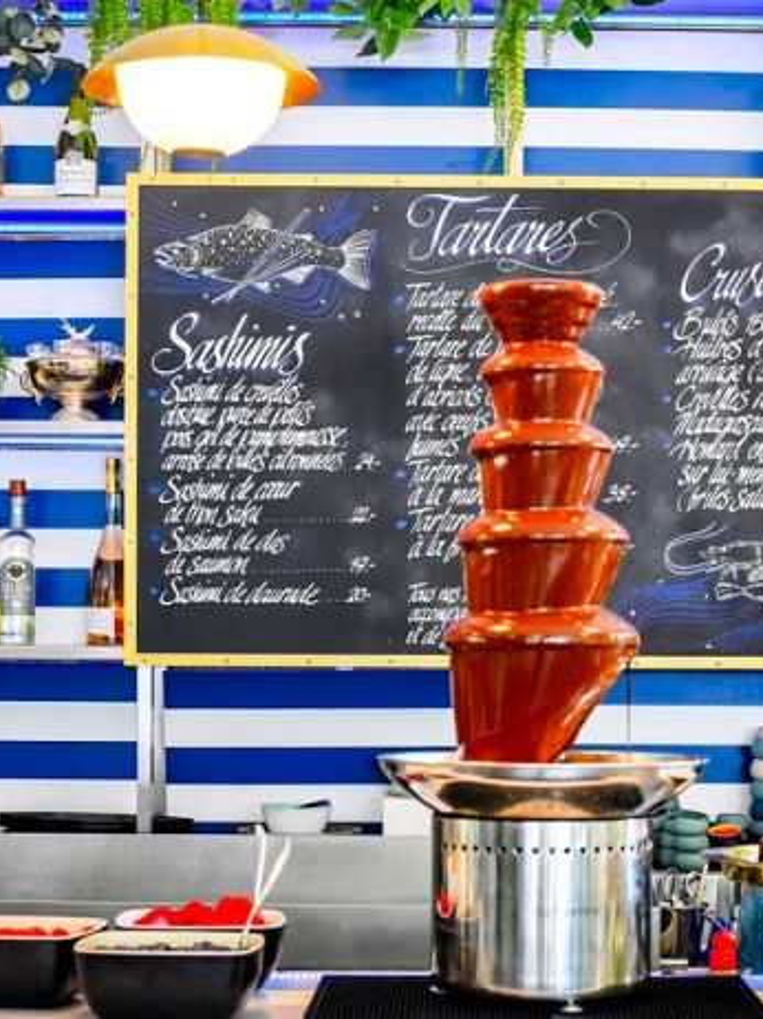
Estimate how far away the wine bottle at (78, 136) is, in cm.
395.9
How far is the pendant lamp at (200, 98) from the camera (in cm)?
259.8
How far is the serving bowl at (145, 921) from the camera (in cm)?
182.1
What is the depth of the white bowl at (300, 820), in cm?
383.4
